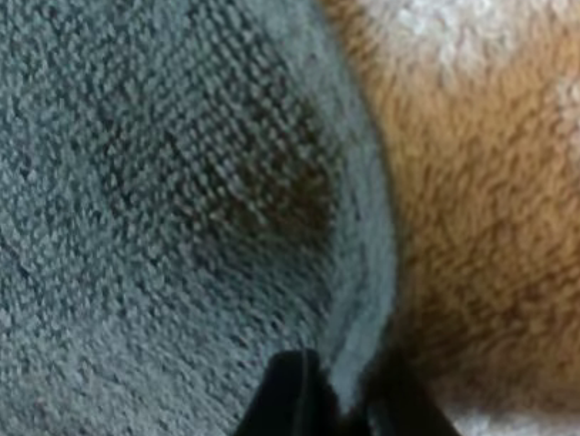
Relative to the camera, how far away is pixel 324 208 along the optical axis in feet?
0.39

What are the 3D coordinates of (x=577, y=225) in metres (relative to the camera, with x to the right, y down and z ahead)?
(0.035, 0.001, 0.107)

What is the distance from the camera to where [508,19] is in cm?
10.0

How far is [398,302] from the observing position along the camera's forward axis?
0.394 feet

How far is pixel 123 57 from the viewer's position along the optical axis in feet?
0.40

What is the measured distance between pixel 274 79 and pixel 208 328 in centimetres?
4.3

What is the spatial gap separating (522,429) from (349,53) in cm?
5.9

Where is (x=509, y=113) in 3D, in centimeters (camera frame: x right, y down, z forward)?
(2.6, -1.3, 10.5)

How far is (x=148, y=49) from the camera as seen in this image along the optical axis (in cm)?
11.8

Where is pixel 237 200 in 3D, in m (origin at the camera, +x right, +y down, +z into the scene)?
(-0.007, -0.003, 0.123)

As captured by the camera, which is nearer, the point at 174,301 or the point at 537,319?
the point at 537,319

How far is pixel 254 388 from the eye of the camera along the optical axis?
5.40 inches

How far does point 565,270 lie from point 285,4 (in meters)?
0.05

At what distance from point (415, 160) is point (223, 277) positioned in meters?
0.04

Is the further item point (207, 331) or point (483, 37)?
point (207, 331)

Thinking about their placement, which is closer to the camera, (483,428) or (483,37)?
(483,37)

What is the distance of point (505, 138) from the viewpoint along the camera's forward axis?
0.11 meters

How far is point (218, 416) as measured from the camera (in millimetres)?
144

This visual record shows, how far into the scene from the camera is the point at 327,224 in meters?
0.12

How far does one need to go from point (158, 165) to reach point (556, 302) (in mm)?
58
